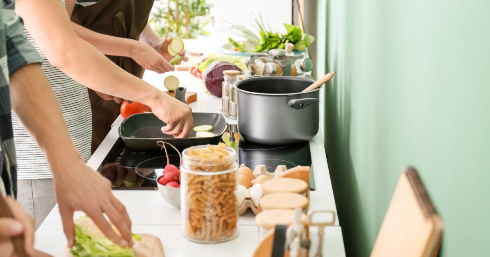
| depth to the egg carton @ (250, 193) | 1581 millimeters |
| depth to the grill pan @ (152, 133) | 2066 millimeters |
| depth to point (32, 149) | 2009 millimeters |
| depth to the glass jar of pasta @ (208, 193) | 1430 millimeters |
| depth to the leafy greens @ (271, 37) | 3021 millimeters |
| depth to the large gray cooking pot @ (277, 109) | 1864 millimeters |
